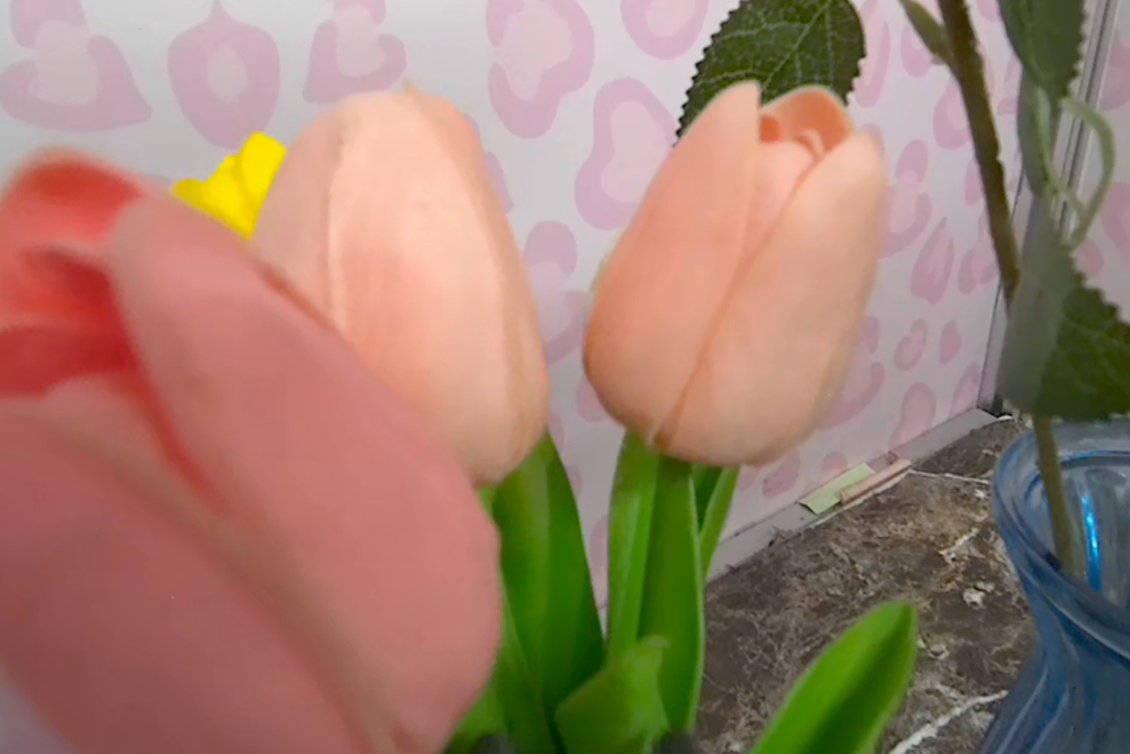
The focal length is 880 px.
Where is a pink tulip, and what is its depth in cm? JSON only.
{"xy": [388, 199], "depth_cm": 8.5}
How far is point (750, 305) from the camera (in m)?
0.10
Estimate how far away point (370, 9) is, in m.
0.36
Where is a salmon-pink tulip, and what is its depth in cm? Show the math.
Location: (745, 259)
Edges: (686, 457), (785, 94)
Apparent span = sqrt((785 - 686)^2 + (457 - 94)^2) = 376 px
Real span ≈ 4.2 cm
Distance = focal length * real span / apparent span = 880 * 4.2 / 376 = 9.8 cm
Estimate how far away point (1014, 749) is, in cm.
24.3
